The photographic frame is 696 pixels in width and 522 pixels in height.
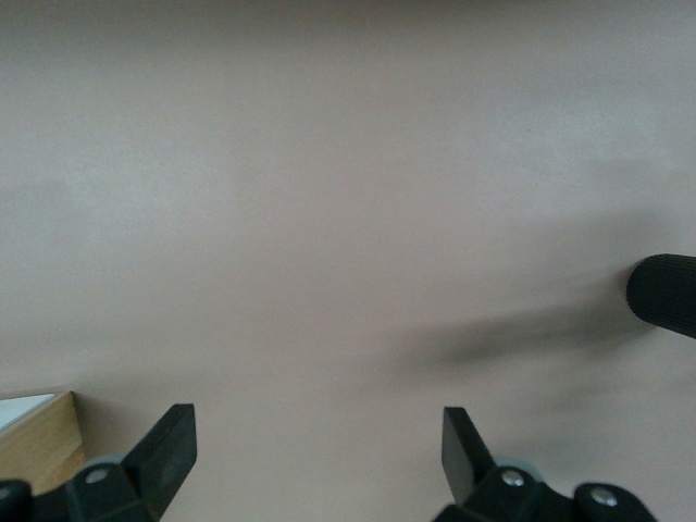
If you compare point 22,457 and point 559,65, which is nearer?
point 22,457

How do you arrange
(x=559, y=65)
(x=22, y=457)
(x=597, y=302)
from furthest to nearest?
1. (x=597, y=302)
2. (x=559, y=65)
3. (x=22, y=457)

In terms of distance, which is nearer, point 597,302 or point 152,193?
point 152,193

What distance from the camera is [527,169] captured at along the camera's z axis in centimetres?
54.4

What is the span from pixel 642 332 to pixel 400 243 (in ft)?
1.18

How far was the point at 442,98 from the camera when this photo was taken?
53.0 cm

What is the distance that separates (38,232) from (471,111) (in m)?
0.57

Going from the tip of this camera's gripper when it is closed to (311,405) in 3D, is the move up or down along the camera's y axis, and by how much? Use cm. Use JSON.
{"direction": "down", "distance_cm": 13.2}

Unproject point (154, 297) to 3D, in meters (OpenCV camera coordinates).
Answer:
(-0.254, 0.045, 0.543)

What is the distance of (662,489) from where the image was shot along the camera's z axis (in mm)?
602

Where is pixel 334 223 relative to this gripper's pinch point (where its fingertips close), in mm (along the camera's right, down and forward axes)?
(-10, -110, 378)

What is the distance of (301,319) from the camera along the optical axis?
0.55 m

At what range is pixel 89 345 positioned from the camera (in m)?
0.55

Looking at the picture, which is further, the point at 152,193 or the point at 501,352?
the point at 501,352

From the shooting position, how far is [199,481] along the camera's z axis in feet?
1.88

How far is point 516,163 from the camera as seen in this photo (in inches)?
21.36

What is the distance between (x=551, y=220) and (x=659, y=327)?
219 millimetres

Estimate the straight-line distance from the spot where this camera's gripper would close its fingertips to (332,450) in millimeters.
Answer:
458

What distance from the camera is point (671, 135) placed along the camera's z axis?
21.52 inches

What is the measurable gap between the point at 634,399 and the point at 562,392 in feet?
0.34

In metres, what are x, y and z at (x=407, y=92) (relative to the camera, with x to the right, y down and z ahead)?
(0.071, -0.214, 0.527)

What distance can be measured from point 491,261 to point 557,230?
0.320 ft

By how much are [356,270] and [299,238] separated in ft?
0.27

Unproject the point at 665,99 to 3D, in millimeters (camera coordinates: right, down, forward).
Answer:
(408, -212, 541)

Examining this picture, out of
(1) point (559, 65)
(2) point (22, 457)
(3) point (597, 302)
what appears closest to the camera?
(2) point (22, 457)

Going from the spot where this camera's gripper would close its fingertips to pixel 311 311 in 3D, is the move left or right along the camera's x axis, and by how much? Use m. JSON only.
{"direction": "left", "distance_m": 0.041}

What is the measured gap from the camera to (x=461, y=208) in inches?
21.50
